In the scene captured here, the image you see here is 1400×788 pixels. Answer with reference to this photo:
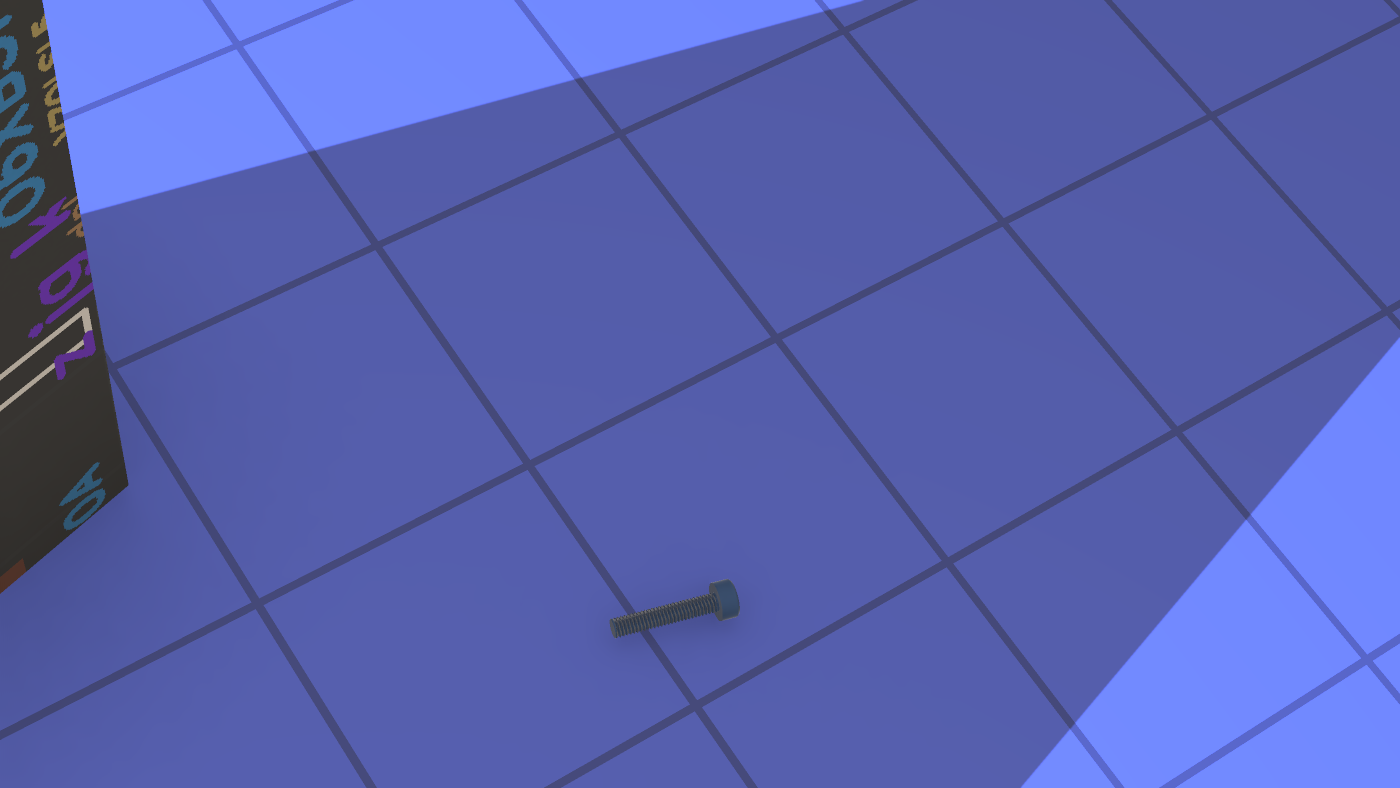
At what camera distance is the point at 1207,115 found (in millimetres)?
411

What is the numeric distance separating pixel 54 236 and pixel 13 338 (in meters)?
0.016

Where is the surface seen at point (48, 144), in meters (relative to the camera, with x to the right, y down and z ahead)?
(-0.075, -0.029, 0.278)

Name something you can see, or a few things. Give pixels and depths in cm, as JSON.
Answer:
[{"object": "bolt", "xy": [677, 611], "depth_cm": 34.7}]

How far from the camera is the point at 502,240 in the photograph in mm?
382

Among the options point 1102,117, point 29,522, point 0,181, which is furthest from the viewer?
point 1102,117

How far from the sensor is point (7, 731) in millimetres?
331

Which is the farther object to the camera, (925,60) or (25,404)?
(925,60)

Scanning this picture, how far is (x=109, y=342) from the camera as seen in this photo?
0.364 metres

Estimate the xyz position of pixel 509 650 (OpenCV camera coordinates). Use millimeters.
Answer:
(-27, 36, 346)

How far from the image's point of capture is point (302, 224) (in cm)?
37.9

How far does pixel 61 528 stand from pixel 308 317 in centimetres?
5.1

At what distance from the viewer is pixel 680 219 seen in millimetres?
388

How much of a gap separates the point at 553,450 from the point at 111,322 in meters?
0.069

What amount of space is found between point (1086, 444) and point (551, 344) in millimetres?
84

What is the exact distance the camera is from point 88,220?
1.230 ft

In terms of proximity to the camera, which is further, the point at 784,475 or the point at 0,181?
the point at 784,475

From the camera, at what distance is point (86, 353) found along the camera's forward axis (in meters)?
0.317
